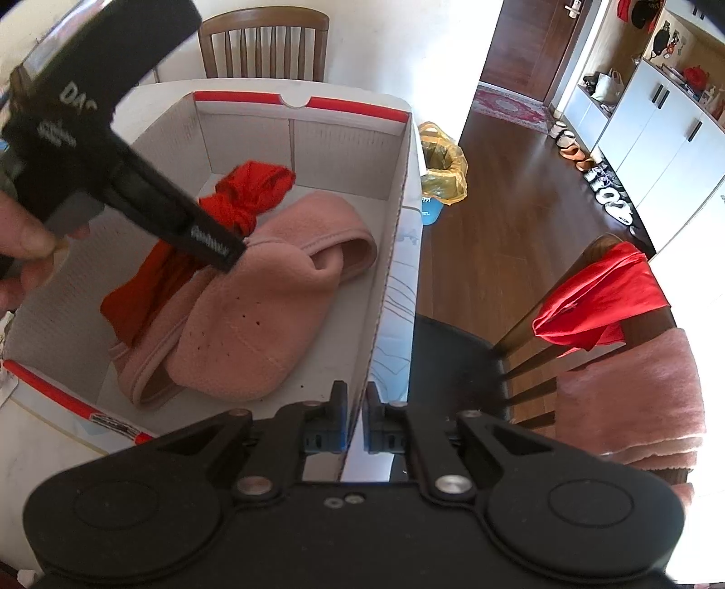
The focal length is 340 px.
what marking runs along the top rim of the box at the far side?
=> a red stripe
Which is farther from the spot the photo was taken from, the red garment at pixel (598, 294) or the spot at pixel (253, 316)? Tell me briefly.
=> Looks like the red garment.
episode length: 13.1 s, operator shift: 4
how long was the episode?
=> the episode was 13.1 s long.
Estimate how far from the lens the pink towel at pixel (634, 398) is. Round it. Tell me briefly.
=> The depth is 11 inches.
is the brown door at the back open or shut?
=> the brown door looks shut.
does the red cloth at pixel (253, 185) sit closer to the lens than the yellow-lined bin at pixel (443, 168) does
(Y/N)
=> Y
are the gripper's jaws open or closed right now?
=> they look nearly closed, gripping the edge of the box wall.
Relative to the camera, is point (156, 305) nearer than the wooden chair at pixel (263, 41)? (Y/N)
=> Y
